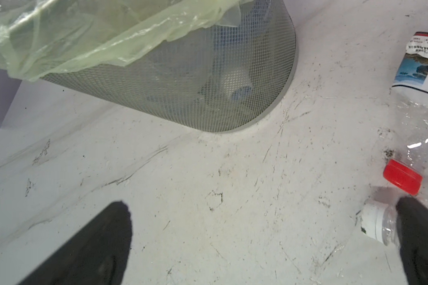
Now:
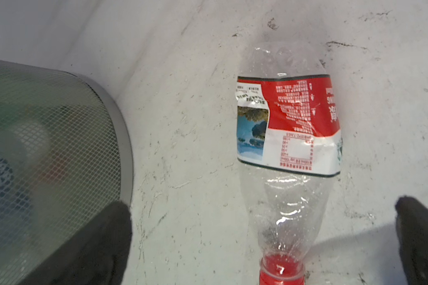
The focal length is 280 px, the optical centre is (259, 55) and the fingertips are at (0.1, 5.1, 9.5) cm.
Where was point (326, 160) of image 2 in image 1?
out of view
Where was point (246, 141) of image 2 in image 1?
[409, 74]
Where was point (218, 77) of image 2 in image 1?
[384, 38]
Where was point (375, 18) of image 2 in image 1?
out of view
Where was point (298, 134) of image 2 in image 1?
out of view
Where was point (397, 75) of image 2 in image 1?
out of view
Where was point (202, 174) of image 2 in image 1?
[348, 96]
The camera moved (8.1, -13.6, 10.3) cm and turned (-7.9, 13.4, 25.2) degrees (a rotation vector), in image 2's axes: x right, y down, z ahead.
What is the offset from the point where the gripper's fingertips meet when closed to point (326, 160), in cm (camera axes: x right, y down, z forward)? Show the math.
In image 1: out of view, so can't triangulate
Depth by eye ≈ 18.8 cm
Right of the camera ≈ 4.6 cm
Down from the camera ≈ 6.6 cm
Offset = (right, down, depth) - fingertips = (4.6, 6.6, 18.8) - (0.1, 5.1, 9.5) = (4.5, 1.5, 9.3) cm
Between the fingers? no
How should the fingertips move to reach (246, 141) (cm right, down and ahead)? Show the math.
In image 1: (409, 74)
Lens distortion: small
With the camera's turn undone = (409, 74) rotated by (7.9, -13.4, -25.2) degrees = (322, -11)
Parallax in y = -11 - 141 = -152 px
Pixels from centre = -11 - 55 = -66 px
Depth = (focal length * move down - pixels from centre * move ahead) / parallax = (280 * (-13.6) - (-66) * 10.3) / (-152) = (-3808 - (-679.8)) / (-152) = -3128.2 / (-152) = 20.6 cm
Right of the camera ≈ -0.9 cm
Down from the camera ≈ 5.9 cm
Offset = (right, down, depth) - fingertips = (-0.9, 5.9, 20.6) - (0.1, 5.1, 9.5) = (-1.0, 0.8, 11.1) cm
Between the fingers? no
